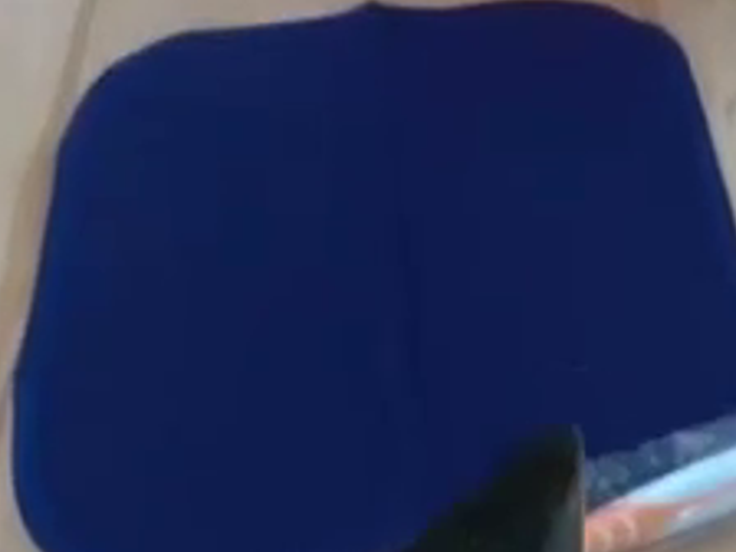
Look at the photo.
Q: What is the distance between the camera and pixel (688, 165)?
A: 295 millimetres.
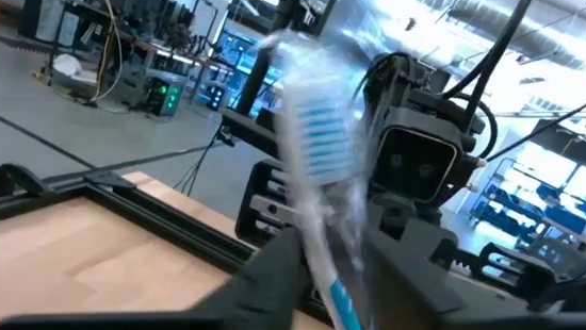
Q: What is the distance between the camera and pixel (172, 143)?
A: 3881 millimetres.
